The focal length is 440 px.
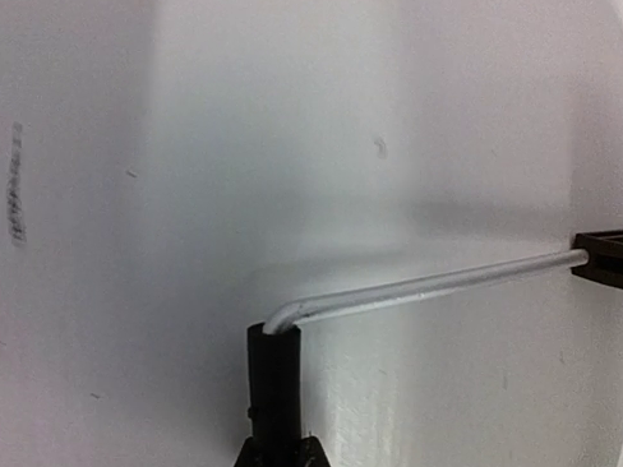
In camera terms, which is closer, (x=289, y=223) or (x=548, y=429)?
(x=289, y=223)

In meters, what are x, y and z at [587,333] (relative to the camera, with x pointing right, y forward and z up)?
(0.094, 0.125, -0.034)

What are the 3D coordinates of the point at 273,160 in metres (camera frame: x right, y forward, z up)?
(-0.008, 0.095, 0.016)

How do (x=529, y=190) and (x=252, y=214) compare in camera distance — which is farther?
(x=529, y=190)

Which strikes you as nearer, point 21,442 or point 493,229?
point 21,442

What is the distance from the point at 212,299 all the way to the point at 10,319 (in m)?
0.047

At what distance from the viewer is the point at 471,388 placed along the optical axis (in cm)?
11.2

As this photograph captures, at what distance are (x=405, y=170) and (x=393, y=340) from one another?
1.64 inches

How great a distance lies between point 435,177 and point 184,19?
0.071 metres

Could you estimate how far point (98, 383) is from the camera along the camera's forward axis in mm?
86

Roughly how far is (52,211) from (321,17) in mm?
76

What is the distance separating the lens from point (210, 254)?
3.61 inches

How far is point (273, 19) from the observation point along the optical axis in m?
0.093

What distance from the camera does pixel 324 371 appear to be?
100 millimetres

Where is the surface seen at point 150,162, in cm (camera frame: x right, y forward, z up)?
(-3.4, 8.7, 1.5)

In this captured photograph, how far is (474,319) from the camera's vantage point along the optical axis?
0.364 ft

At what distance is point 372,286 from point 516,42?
3.33 inches

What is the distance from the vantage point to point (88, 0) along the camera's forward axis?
0.081 meters

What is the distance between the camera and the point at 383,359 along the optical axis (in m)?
0.104

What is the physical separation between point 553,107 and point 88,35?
130mm

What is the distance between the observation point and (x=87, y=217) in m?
0.084
